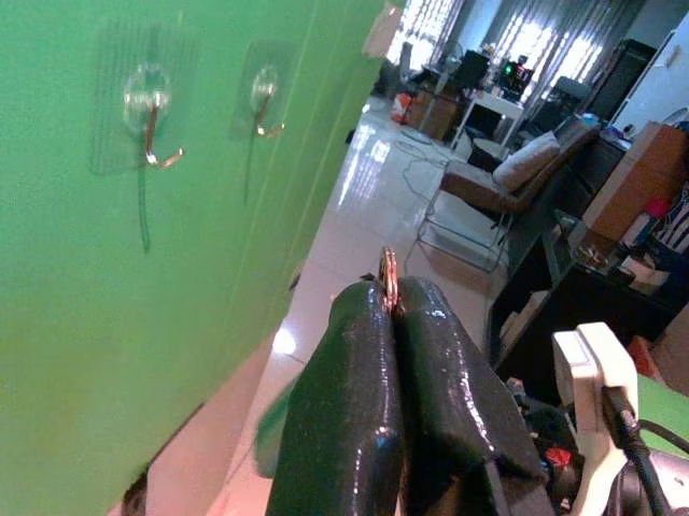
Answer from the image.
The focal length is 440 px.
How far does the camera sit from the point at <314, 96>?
About 337 millimeters.
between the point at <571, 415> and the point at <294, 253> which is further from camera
The point at <294, 253>.
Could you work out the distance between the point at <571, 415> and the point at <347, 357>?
About 211 millimeters.
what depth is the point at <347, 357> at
About 67 millimeters.
